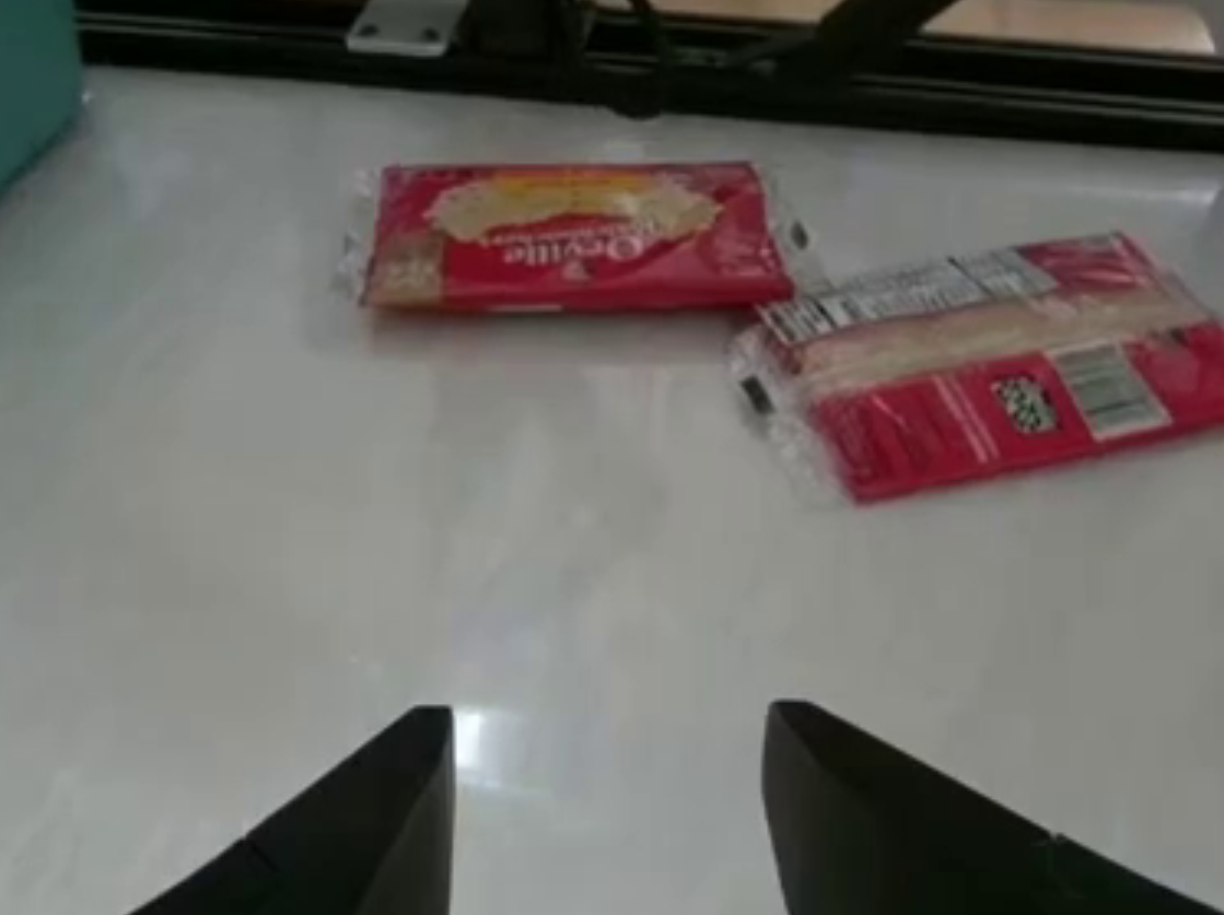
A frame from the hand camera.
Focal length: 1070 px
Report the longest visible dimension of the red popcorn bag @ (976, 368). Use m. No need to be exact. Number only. 0.17
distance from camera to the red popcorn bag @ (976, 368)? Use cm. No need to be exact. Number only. 36
